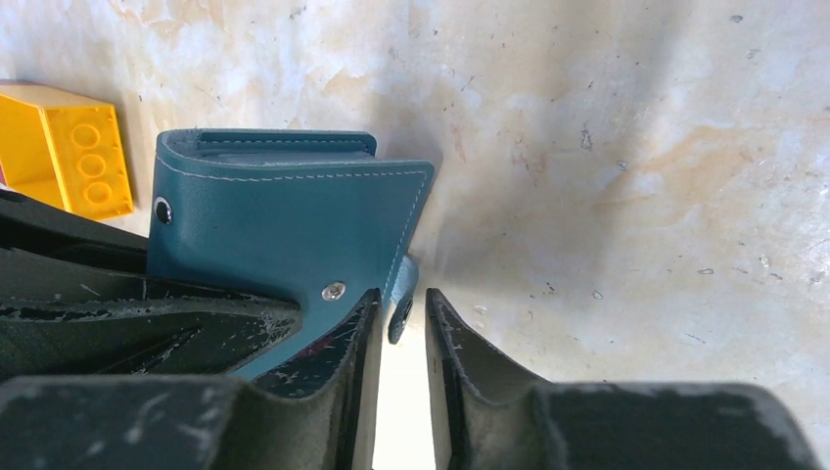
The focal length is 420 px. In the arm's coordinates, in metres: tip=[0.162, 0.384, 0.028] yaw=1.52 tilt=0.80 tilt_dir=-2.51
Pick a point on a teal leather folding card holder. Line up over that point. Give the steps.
Teal leather folding card holder: pixel (286, 215)
Spot straight below the gripper: (419, 286)
Error right in the image ≈ -0.013 m
Error up in the image ≈ 0.034 m
Image right, in the arm's axes = (cos(yaw), sin(yaw)) = (cos(1.52), sin(1.52)) = (0.051, 0.999)
Image up, in the arm's axes = (-sin(yaw), cos(yaw)) = (-0.999, 0.051)
Move = error right × image right + error up × image up = -0.013 × (0.051, 0.999) + 0.034 × (-0.999, 0.051) = (-0.035, -0.011) m
New position = tip + move = (0.162, 0.384) + (-0.035, -0.011) = (0.127, 0.373) m
Length of the move = √((-0.035)² + (-0.011)²) = 0.037 m
Lined up before moving (within 0.02 m)? 0.037 ≥ 0.02, so no
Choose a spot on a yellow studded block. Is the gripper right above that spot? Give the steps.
Yellow studded block: pixel (62, 152)
Spot straight below the gripper: (419, 286)
Error right in the image ≈ -0.197 m
Error up in the image ≈ 0.042 m
Image right, in the arm's axes = (cos(yaw), sin(yaw)) = (cos(1.52), sin(1.52)) = (0.051, 0.999)
Image up, in the arm's axes = (-sin(yaw), cos(yaw)) = (-0.999, 0.051)
Move = error right × image right + error up × image up = -0.197 × (0.051, 0.999) + 0.042 × (-0.999, 0.051) = (-0.052, -0.195) m
New position = tip + move = (0.162, 0.384) + (-0.052, -0.195) = (0.110, 0.189) m
Length of the move = √((-0.052)² + (-0.195)²) = 0.202 m
Lined up (within 0.02 m)? 0.202 ≥ 0.02, so no
